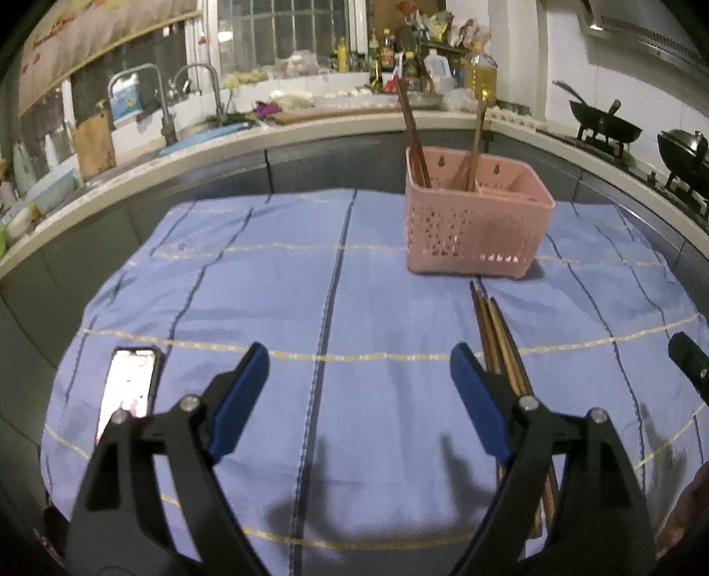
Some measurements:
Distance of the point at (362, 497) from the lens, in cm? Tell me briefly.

Along the camera's viewing axis, the point at (362, 497) is 14.2 cm out.

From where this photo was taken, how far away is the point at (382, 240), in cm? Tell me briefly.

The camera sees the point at (382, 240) at a depth of 35.5 cm.

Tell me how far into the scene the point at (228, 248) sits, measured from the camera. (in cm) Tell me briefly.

The point at (228, 248) is at a depth of 34.3 cm.

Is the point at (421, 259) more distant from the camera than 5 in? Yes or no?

yes

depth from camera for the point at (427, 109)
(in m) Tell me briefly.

The point at (427, 109) appears at a camera distance of 0.813 m.

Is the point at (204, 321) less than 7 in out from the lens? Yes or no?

no

